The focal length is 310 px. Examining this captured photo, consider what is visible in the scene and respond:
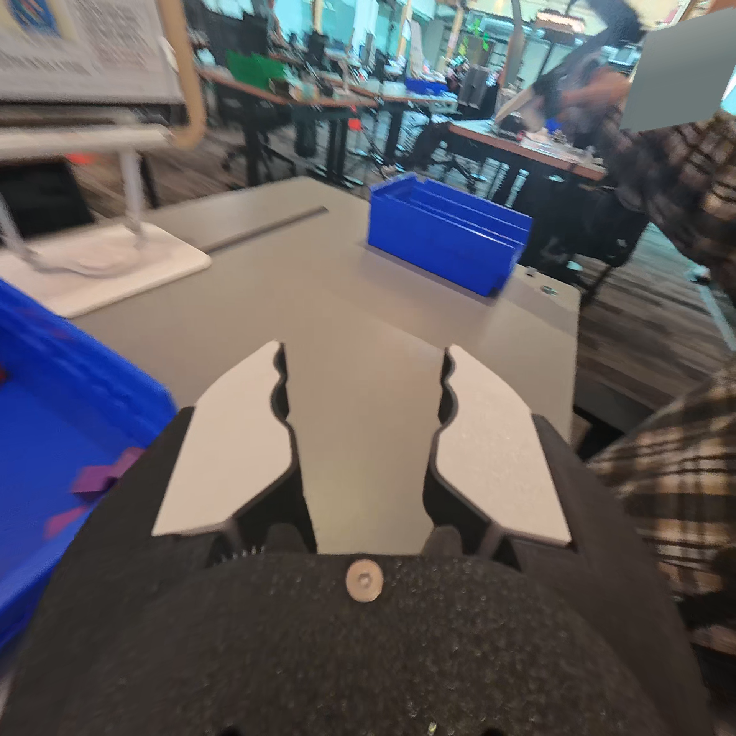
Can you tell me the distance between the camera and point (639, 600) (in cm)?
5.2

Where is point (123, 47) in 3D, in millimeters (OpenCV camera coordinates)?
(-256, -336, 323)

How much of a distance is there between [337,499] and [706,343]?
3216 millimetres

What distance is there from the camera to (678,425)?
1.046ft

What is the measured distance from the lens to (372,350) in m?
0.417

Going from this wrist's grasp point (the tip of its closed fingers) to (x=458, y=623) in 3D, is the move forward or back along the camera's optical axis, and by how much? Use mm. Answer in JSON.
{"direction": "back", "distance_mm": 99}

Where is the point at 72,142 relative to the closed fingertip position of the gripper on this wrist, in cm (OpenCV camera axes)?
(-29.6, -21.6, 16.6)

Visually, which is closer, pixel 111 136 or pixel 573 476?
pixel 573 476

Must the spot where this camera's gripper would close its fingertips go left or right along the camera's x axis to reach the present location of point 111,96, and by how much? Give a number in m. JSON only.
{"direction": "left", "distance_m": 0.271}

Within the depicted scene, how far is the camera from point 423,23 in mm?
4559

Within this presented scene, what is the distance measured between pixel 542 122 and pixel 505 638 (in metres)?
0.625

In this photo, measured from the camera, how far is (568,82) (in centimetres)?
42.4

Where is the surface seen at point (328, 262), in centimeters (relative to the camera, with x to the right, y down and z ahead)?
(-7.2, -19.0, 55.9)

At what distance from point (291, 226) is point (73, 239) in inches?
13.49

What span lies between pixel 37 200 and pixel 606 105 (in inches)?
54.32

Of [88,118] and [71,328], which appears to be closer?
[71,328]

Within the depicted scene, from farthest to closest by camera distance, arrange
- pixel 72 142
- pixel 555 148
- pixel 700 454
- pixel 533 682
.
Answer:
pixel 555 148 → pixel 72 142 → pixel 700 454 → pixel 533 682

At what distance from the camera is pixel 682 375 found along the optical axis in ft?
6.261

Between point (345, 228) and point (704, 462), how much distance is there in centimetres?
66.0

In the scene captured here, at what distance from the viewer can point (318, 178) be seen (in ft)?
10.362

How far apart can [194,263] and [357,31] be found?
6.209 m

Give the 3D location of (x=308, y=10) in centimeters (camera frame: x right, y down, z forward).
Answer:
(-91.6, -553.3, 477.5)

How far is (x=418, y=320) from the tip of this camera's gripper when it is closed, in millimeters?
359

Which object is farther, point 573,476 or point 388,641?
point 573,476

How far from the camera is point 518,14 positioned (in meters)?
1.629

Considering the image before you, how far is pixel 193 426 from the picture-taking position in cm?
8.2

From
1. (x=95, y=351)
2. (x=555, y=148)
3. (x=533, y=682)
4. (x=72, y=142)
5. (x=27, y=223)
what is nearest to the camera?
(x=533, y=682)
